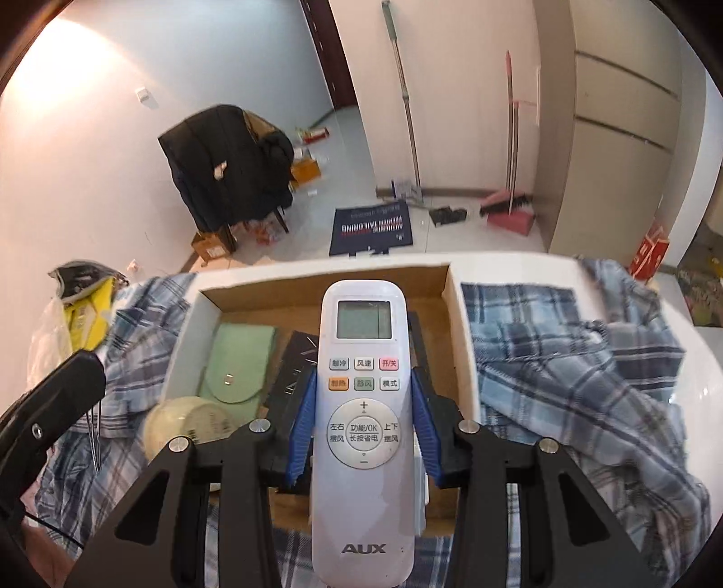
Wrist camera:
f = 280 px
I'm checking: the spot at (429, 425) further than 0.1m from the camera? Write 1 for yes and 0 for no.
Answer:
0
whether the spot at (204, 98) is farther from the viewer than the spot at (231, 135)
Write 1 for yes and 0 for no.
Answer:
1
Q: distance between the spot at (199, 169) and the spot at (204, 98) (metres)? No need to be exact. Answer in a sentence.
Answer:
I get 1.10m.
In terms of depth, which comes first from the camera: the spot at (199, 169) or the spot at (316, 232)? Tell me briefly.
Answer:
Should be the spot at (199, 169).
Which is nearer in depth, the spot at (157, 420) or the spot at (173, 251)? Tell me briefly.
Answer:
The spot at (157, 420).
how far apart the spot at (173, 251) and the spot at (429, 425)
(Unit: metres) No need to be exact. Answer in a sentence.
Answer:
It comes to 2.00m.
